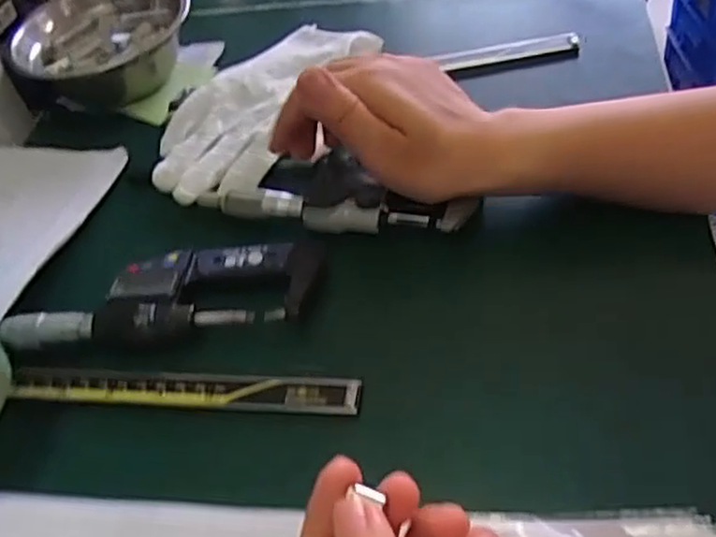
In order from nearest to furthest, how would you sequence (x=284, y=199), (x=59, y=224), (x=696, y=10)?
1. (x=284, y=199)
2. (x=59, y=224)
3. (x=696, y=10)

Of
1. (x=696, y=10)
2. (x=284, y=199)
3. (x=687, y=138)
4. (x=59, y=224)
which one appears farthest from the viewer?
(x=696, y=10)

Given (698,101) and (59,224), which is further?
(59,224)

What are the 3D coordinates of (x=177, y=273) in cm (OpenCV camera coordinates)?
(-9.4, 0.3, 37.8)

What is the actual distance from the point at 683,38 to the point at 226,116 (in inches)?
48.89

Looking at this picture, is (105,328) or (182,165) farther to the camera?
(182,165)

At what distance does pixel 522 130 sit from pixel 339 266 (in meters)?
0.12

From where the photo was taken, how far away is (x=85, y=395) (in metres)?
0.35

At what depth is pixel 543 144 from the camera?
35.2cm

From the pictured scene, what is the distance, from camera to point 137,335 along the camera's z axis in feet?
1.17

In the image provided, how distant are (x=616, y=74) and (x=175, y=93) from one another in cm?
30.6

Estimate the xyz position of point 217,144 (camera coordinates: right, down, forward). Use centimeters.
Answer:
(-8.7, -7.7, 44.9)

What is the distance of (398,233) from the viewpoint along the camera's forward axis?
38.3 centimetres

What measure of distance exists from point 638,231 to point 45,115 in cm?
41.3

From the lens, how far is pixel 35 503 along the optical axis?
30.0cm

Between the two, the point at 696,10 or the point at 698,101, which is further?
the point at 696,10

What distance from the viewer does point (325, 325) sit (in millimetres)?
378

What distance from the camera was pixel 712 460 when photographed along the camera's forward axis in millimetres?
338

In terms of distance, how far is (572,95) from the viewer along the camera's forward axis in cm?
46.2

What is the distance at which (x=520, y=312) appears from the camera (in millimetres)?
372

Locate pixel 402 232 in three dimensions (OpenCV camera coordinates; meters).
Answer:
(0.024, -0.019, 0.382)

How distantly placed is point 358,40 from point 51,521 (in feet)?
1.14

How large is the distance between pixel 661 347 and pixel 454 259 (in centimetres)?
11.3
